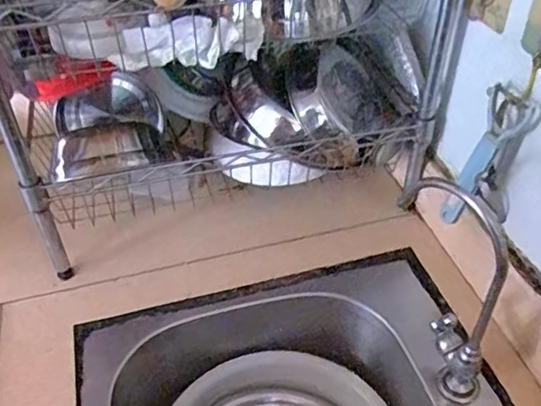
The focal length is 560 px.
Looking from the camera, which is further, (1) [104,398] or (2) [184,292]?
(2) [184,292]

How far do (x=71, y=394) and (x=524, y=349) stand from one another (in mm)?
485

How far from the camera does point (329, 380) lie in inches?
26.48

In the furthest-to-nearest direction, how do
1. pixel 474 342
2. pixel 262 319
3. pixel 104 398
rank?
pixel 262 319, pixel 104 398, pixel 474 342

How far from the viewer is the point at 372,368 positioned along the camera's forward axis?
658 mm

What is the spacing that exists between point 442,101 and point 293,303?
30.0 cm

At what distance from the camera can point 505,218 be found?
61.3 centimetres

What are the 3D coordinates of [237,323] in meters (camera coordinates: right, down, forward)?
(-0.039, 0.144, 0.673)

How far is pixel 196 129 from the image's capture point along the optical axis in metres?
0.798

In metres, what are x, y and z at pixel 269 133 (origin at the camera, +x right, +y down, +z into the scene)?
(-0.002, -0.092, 0.740)

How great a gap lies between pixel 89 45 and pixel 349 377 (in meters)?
0.474

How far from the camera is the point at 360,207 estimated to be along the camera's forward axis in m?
0.761

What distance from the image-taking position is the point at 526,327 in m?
0.587

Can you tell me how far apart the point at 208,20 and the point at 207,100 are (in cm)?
23.0

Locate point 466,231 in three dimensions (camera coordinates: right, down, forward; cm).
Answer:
(25.1, 3.6, 72.1)

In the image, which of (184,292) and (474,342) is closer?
(474,342)

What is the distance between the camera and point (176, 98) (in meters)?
0.767

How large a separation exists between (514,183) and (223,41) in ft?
1.099

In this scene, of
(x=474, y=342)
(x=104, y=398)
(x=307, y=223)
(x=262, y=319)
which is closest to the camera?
(x=474, y=342)

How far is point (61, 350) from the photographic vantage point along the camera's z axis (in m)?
0.636

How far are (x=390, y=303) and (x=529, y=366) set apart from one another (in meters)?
0.174

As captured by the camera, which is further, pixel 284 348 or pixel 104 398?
pixel 284 348

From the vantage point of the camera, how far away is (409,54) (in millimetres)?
680
